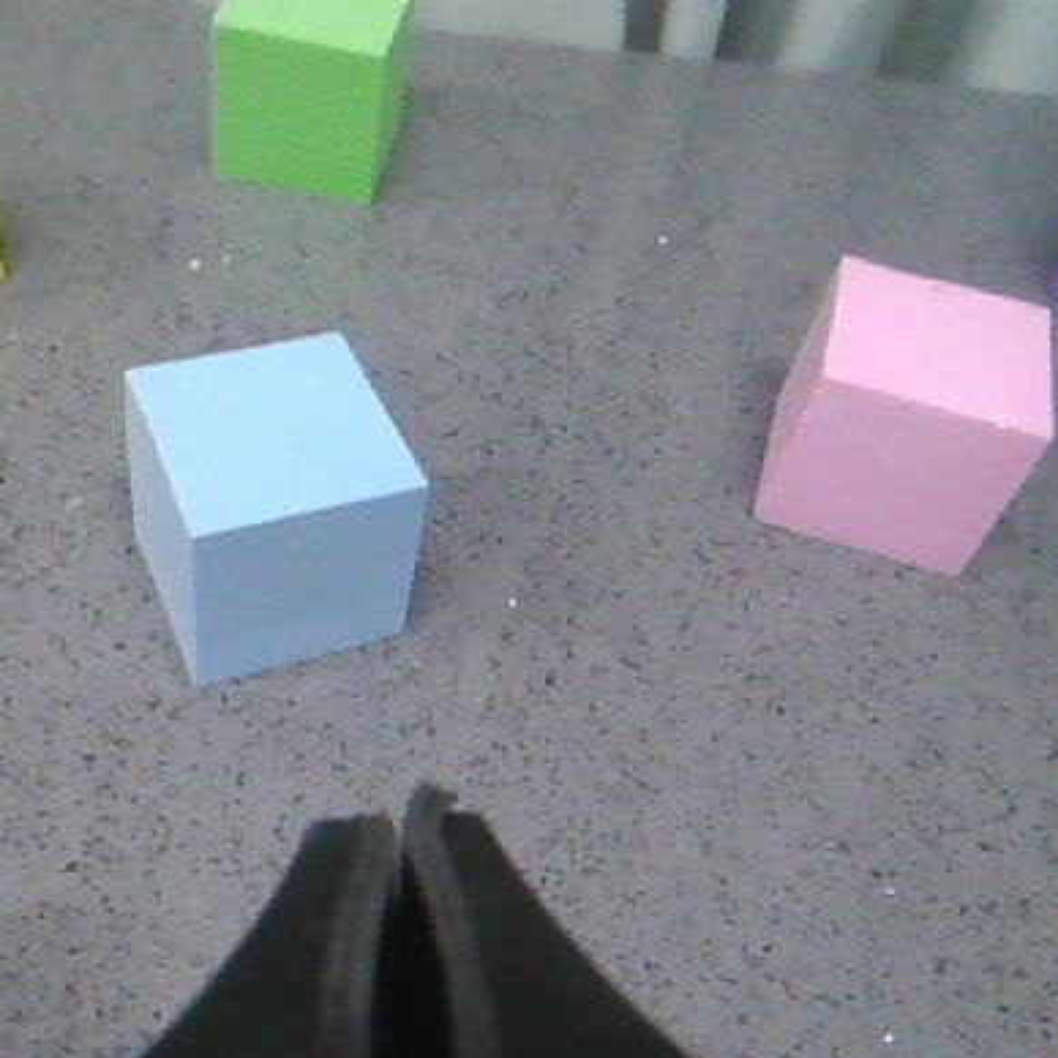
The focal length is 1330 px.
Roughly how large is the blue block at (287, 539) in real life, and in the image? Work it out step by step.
Real size: about 8.1 cm
Edges: (246, 349), (313, 653)
Apparent size = sqrt((313 - 246)^2 + (653 - 349)^2) = 311 px
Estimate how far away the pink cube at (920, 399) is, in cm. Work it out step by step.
Real size: about 8.0 cm
Edges: (881, 551), (950, 284)
Apparent size = sqrt((950 - 881)^2 + (551 - 284)^2) = 276 px
Depth = focal length * real size / apparent size = 1330 * 8.0 / 276 = 38.6 cm
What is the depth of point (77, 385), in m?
0.418
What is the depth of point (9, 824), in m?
0.319
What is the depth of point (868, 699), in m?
0.370
